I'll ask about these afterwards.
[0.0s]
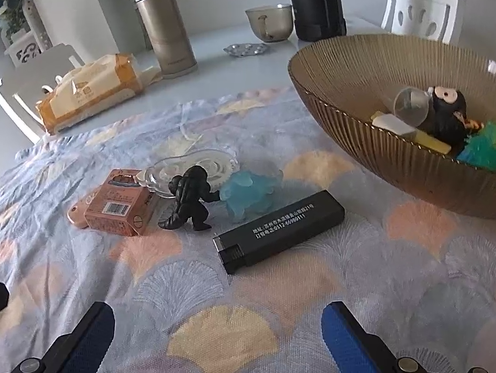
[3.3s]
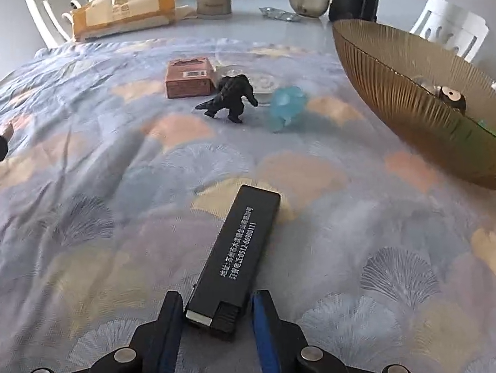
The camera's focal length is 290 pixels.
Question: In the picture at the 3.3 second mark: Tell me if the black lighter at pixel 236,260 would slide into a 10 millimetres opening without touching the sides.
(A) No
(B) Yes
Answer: A

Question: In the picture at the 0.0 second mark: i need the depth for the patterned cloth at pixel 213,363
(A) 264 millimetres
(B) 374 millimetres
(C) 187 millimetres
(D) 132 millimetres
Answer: D

